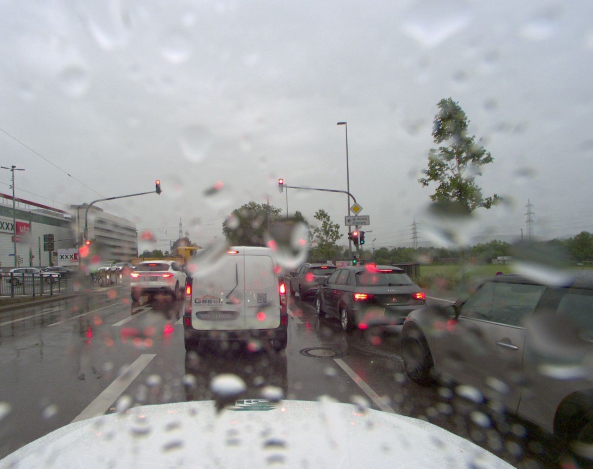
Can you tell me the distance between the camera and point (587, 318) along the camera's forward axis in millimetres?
3212

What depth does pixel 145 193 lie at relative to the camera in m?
22.2

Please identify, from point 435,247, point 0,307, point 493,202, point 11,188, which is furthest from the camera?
point 11,188

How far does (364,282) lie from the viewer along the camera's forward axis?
7612 millimetres

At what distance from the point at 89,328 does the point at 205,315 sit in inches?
764

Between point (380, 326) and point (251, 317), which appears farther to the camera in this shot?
point (380, 326)

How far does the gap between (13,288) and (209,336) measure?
11.3 m

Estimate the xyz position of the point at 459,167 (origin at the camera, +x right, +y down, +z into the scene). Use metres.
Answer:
(7.14, -2.91, 18.20)

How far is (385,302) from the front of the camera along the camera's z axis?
7.58 meters

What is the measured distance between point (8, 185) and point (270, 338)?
167 feet

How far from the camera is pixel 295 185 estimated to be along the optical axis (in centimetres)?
2405

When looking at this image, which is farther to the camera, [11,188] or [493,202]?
[11,188]

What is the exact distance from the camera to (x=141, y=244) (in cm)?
1354

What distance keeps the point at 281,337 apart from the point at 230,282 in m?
1.19

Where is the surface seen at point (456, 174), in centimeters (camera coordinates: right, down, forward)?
(708, -262, 1835)

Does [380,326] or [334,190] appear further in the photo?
[334,190]

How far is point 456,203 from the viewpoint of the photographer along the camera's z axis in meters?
18.4

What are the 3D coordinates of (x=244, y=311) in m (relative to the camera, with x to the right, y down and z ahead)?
(-0.86, 1.22, 5.74)

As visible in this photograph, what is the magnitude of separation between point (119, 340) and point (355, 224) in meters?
15.8

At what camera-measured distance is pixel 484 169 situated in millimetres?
18867

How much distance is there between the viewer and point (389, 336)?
7396mm

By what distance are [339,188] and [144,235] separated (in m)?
13.8

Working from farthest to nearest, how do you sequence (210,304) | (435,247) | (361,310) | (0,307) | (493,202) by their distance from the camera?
(435,247) → (493,202) → (0,307) → (361,310) → (210,304)
